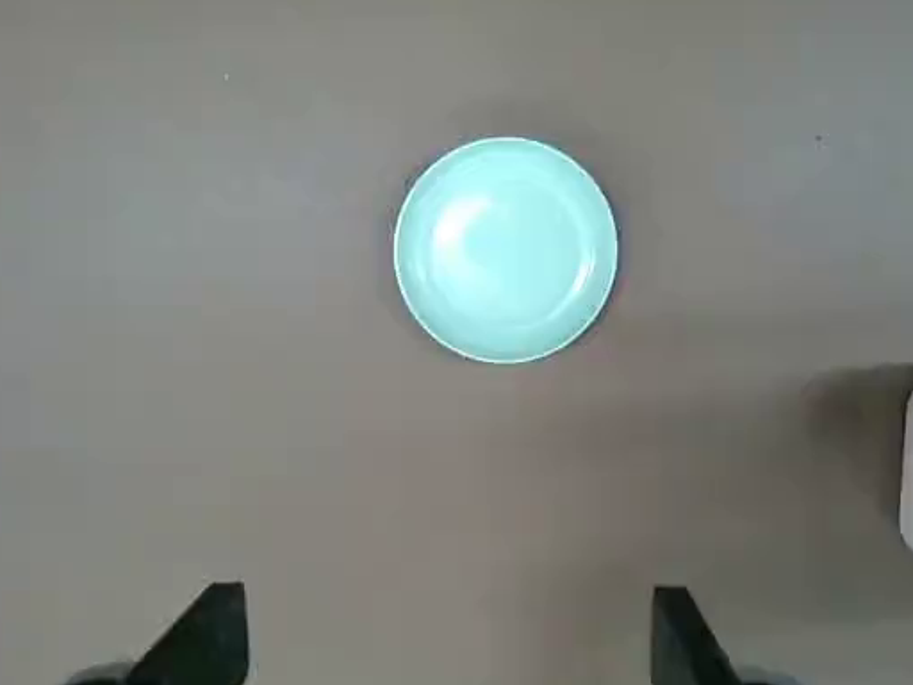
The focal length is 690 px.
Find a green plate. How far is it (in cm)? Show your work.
Position in the image: (505, 227)
Opposite edges: (505, 138), (505, 363)
Apparent size = 363 - 138 = 225 px
Actual size ~ 20.0 cm
Distance from the camera = focal length * actual size / apparent size = 690 * 20.0 / 225 = 61.3 cm
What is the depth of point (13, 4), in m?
0.61
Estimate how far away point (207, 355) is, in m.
0.66
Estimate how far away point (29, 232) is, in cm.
64.4
